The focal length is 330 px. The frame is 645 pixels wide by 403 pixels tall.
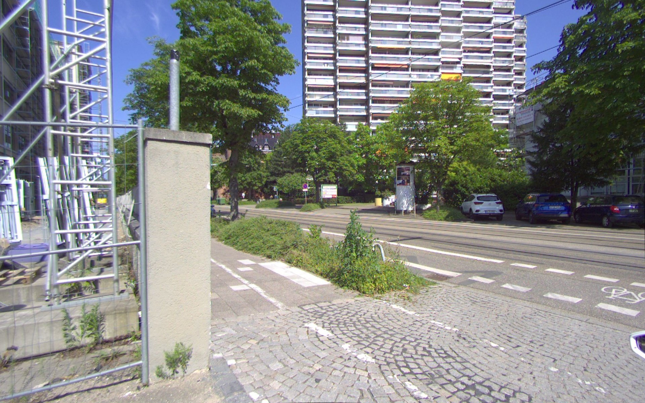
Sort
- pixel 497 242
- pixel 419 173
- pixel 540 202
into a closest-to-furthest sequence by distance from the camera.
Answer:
pixel 497 242 → pixel 540 202 → pixel 419 173

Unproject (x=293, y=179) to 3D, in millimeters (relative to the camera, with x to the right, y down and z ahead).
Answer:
(-5373, -3967, 55718)

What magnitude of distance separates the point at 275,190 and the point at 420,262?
2298 inches

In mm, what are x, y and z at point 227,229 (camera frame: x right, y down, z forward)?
(-3415, 864, 11592)

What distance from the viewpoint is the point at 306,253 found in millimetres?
8061

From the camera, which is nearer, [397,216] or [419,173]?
[397,216]

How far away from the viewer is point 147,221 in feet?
8.30

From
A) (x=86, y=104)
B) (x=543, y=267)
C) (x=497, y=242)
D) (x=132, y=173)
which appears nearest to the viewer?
(x=132, y=173)

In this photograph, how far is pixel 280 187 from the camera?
189 ft

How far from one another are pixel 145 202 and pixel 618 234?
15314mm

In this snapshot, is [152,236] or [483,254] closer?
[152,236]

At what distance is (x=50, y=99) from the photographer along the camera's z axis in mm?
3458

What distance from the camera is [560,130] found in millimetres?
17465

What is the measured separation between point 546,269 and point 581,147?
1550cm

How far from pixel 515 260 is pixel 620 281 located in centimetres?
204

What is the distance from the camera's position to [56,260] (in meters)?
5.62

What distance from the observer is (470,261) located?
794 centimetres

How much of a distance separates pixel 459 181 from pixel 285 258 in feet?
81.5

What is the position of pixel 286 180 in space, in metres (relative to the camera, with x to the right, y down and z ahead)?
(-6.69, -3.95, 57.32)

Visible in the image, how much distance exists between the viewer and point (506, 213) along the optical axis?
23.3 m

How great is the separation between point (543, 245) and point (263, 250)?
787cm

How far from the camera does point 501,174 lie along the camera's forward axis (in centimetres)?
2811

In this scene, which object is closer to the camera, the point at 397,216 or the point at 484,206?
the point at 484,206
